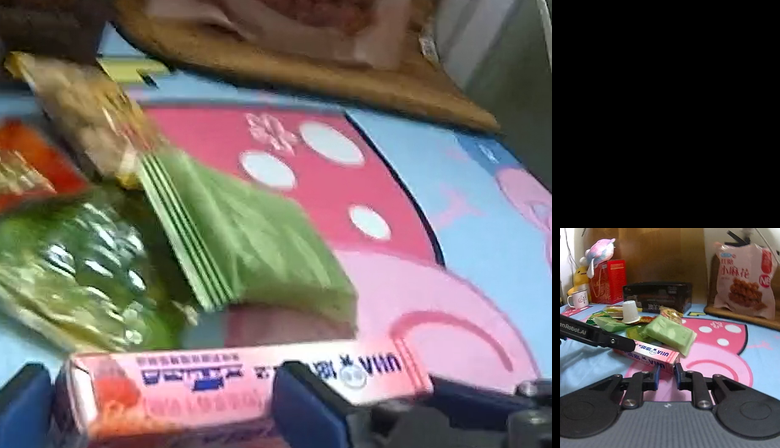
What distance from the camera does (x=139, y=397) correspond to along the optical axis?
0.142 metres

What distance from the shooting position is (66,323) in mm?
173

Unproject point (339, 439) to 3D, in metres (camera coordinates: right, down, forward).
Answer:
(0.013, 0.040, 0.111)

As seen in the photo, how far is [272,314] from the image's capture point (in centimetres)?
22.6

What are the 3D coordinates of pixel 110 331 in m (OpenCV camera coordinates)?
(-0.048, 0.032, 0.177)

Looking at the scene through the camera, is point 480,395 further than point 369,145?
No

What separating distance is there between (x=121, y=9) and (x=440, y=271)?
269 millimetres

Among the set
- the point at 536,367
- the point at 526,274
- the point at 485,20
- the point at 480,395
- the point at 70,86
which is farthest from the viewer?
the point at 485,20

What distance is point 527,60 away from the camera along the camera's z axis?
1.969ft

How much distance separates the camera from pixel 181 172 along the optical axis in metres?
0.201

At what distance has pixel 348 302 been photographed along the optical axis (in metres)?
0.225

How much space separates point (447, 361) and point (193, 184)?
0.433 ft

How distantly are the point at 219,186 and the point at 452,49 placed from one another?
1.738 ft

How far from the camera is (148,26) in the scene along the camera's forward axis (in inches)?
15.40

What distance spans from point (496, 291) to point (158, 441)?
22.4 centimetres

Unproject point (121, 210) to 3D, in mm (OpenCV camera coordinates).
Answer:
(-52, -4, 208)

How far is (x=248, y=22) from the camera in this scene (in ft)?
1.419

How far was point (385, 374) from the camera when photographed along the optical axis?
0.628 ft

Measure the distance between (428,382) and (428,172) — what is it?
0.720 feet

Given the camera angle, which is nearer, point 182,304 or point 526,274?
point 182,304

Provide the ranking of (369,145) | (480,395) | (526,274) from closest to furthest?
(480,395)
(526,274)
(369,145)

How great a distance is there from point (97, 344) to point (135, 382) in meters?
0.035

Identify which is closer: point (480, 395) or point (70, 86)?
point (480, 395)
